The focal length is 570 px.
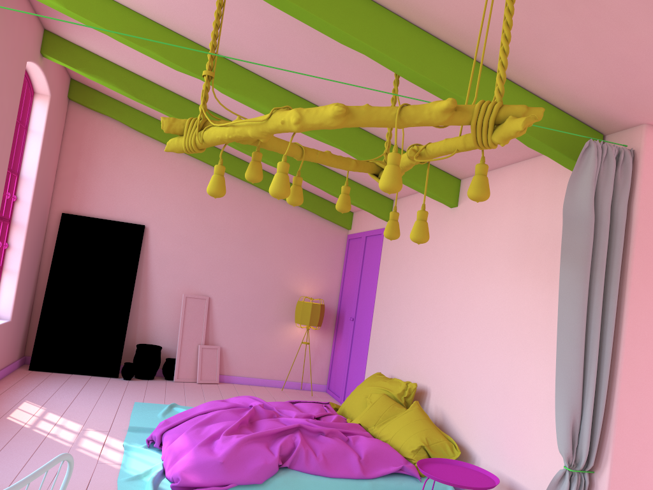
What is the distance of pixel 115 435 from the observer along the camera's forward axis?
5.33 m

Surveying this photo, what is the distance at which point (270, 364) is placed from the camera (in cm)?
891

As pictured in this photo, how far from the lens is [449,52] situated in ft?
11.6

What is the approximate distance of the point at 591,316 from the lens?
346cm

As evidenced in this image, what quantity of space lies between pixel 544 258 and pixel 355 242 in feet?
15.7

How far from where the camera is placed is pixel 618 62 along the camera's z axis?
121 inches

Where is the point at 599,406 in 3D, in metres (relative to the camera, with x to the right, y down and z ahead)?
(1.65, 0.93, 3.42)

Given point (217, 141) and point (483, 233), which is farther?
point (483, 233)

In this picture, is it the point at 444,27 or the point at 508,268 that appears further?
the point at 508,268

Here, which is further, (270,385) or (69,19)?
(270,385)

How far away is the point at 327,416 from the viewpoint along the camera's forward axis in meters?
5.63

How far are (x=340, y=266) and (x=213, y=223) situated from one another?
7.05ft

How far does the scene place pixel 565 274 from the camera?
3.51m

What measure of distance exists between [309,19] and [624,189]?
219 cm

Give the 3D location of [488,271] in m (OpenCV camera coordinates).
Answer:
(1.43, 0.18, 5.00)

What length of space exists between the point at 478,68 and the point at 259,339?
20.3ft

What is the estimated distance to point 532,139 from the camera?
146 inches

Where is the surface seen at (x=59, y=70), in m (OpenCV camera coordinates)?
(-3.51, -2.38, 7.44)

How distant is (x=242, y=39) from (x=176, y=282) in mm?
4752

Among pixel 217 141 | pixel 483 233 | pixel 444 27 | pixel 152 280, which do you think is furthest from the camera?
pixel 152 280

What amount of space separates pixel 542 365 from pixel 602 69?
2067 millimetres

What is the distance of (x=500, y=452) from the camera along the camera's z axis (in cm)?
443

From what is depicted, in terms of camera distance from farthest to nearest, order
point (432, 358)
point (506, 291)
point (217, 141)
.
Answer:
point (432, 358)
point (506, 291)
point (217, 141)
